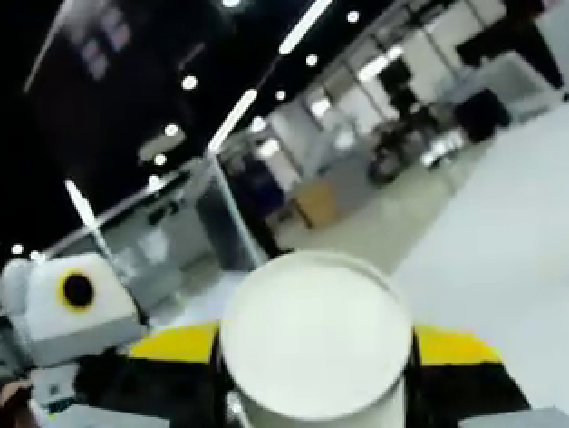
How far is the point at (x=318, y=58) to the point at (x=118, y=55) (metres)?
Best guess: 5.698 metres.
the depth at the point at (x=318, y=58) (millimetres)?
Around 5828 millimetres.
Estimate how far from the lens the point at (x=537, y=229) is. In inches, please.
That's 20.0 inches.
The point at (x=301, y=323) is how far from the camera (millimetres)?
99 millimetres.
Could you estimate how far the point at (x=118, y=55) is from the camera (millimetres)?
Somewhere near 637 millimetres.
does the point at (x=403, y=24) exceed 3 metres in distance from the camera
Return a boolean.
True
